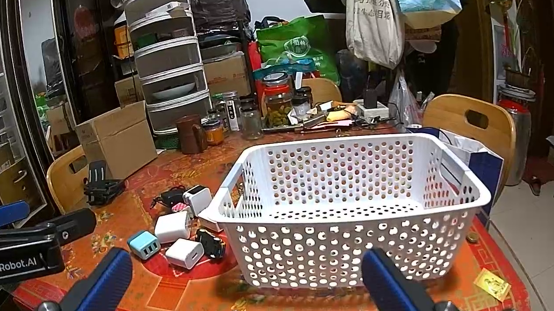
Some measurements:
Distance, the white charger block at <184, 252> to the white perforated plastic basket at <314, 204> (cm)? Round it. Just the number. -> 23
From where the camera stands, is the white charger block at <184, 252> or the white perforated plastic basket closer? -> white charger block
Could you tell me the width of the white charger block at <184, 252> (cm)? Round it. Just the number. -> 5
